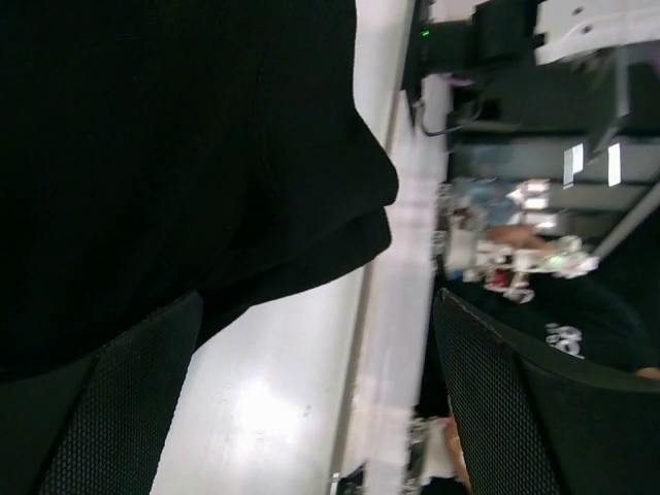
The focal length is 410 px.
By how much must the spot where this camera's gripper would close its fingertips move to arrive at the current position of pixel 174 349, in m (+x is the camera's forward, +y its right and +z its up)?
(-0.027, -0.041, -0.013)

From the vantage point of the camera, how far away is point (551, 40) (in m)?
0.438

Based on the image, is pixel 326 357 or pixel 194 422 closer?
pixel 194 422

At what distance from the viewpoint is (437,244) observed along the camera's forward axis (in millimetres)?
950

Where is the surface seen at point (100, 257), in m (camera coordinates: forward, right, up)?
(0.105, -0.060, -0.002)

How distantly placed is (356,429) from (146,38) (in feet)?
1.240

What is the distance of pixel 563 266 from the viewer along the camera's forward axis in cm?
93.7

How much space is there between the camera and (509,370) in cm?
8.2

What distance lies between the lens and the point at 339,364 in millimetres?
348

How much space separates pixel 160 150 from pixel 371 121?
0.945 ft

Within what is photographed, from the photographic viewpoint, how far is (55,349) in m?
0.099

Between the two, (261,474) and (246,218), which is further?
(261,474)

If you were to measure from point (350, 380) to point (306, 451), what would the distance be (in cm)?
9.3

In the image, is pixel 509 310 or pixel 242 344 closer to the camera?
pixel 242 344

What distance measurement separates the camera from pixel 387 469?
0.590 meters

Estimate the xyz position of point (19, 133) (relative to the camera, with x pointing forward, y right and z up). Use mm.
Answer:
(88, -68, 26)

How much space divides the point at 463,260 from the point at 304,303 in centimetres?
89.5

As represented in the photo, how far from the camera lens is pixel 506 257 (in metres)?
0.983

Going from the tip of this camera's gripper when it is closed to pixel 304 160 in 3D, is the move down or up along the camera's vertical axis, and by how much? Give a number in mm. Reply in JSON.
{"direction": "up", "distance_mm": 55}

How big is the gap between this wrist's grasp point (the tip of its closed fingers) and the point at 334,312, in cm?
17.3

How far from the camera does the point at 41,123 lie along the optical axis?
0.091 meters

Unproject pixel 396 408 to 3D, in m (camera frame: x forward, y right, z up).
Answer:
(0.628, 0.103, -0.245)

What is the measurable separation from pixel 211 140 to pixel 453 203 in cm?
100.7

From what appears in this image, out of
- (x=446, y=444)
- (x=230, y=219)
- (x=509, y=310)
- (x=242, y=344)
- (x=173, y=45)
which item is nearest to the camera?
(x=173, y=45)

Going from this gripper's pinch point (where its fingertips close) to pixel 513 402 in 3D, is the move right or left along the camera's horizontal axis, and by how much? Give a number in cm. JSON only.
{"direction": "right", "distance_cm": 4.3}

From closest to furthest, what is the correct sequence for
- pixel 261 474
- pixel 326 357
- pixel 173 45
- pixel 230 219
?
pixel 173 45 < pixel 230 219 < pixel 261 474 < pixel 326 357

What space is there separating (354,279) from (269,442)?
171mm
